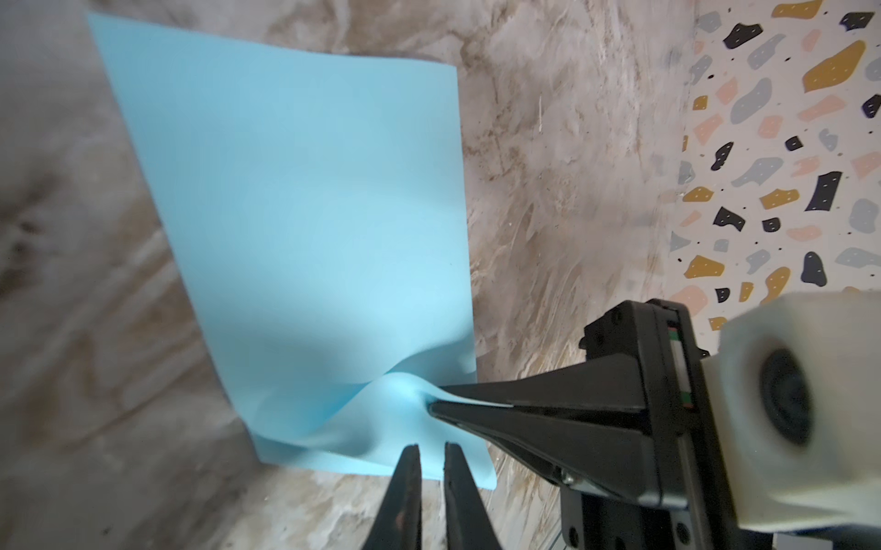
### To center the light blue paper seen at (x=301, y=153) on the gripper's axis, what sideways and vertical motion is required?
You'd move 1.5 inches to the left and 3.2 inches up.

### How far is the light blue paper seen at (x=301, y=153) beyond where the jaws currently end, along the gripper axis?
Roughly 1.4 inches ahead of the tips.

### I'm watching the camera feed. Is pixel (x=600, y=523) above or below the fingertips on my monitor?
In the photo, pixel (x=600, y=523) is below the fingertips.

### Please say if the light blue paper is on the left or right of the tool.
Left, as far as I can tell.

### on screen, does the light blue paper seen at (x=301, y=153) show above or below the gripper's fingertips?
The light blue paper seen at (x=301, y=153) appears above the gripper's fingertips in the picture.

